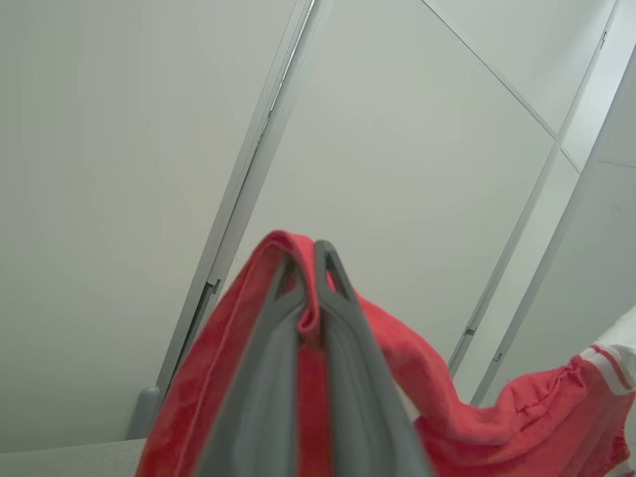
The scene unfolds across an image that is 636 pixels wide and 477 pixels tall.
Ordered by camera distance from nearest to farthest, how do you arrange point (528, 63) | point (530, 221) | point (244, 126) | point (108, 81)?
point (108, 81), point (244, 126), point (528, 63), point (530, 221)

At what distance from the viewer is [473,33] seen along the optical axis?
0.82 metres

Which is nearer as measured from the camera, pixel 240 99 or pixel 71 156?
pixel 71 156

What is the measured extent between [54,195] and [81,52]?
21.4 cm

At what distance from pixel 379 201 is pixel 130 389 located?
68.8cm

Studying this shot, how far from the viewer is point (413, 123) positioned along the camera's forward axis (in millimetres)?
808

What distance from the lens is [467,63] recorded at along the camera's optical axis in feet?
2.75

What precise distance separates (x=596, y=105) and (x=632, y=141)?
19.8 centimetres

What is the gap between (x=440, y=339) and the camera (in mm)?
1182

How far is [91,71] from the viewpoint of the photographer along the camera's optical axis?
0.46 m

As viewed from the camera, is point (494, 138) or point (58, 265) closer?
point (58, 265)

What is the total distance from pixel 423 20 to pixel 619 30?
0.94 m

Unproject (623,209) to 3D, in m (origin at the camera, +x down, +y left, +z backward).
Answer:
(-0.089, -0.946, -0.980)

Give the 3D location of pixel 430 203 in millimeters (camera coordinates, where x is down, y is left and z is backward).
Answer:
(-99, -320, -932)

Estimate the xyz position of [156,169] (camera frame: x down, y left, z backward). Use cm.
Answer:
(-11.7, 27.5, -54.8)

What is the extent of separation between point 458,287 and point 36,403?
45.45 inches

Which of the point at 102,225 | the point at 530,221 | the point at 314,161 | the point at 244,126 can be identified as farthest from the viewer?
the point at 530,221

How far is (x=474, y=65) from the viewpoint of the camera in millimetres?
853

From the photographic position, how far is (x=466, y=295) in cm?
118.8

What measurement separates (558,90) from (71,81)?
138.1 cm

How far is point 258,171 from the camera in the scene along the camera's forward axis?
64.6cm

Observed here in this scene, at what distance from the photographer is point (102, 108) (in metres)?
0.48

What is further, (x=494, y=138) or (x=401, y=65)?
(x=494, y=138)
